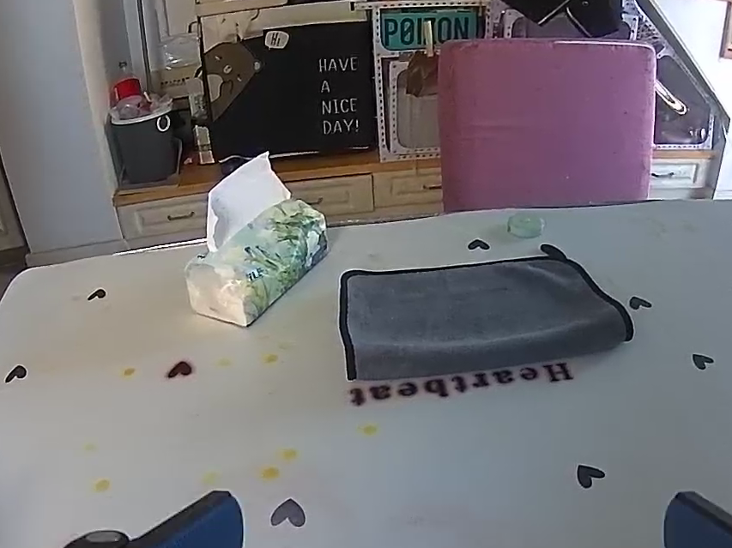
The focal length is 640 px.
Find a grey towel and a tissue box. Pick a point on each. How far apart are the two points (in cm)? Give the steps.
Grey towel: pixel (529, 309), depth ≈ 71.8 cm
Tissue box: pixel (238, 278), depth ≈ 66.5 cm
Gap across the image ≈ 32.0 cm
Depth gap = 71.8 − 66.5 = 5.3 cm
Distance = √(gap across the image² + depth gap²) = √(32.0² + 5.3²) = 32.4 cm
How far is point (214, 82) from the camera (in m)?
2.060
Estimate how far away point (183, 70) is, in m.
2.258
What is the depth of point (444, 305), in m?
0.722
